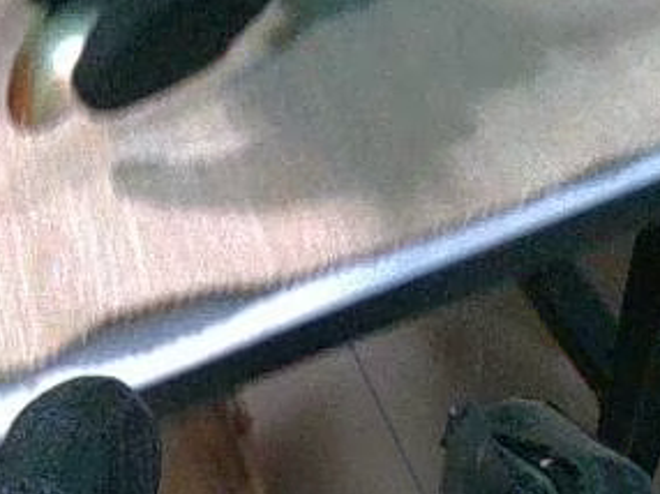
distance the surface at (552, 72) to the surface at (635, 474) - 17.9 centimeters
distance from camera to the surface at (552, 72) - 24.3 centimeters
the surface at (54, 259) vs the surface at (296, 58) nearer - The surface at (54, 259)
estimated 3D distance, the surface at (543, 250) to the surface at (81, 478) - 16.8 centimeters
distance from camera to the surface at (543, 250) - 22.6 centimeters
